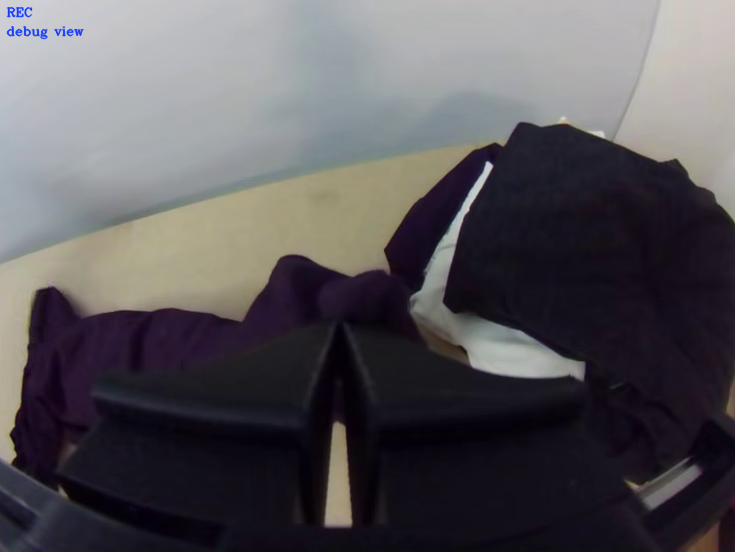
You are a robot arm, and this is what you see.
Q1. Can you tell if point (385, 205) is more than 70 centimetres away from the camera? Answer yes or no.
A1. no

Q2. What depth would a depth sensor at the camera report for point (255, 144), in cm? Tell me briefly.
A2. The depth is 41.9 centimetres.

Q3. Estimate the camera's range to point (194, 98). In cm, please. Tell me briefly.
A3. 33.4 centimetres, roughly.

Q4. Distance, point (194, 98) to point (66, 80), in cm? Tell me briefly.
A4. They're about 17.3 centimetres apart.

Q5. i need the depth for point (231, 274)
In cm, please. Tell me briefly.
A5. It's about 37.1 centimetres away.

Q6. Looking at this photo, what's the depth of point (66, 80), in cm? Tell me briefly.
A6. 24.2 centimetres, roughly.

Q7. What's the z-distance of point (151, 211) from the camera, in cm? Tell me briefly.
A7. Looks like 46.6 centimetres.

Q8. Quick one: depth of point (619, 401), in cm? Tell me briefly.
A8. Around 15.1 centimetres.

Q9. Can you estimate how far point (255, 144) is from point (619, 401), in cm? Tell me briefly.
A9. approx 46.3 centimetres

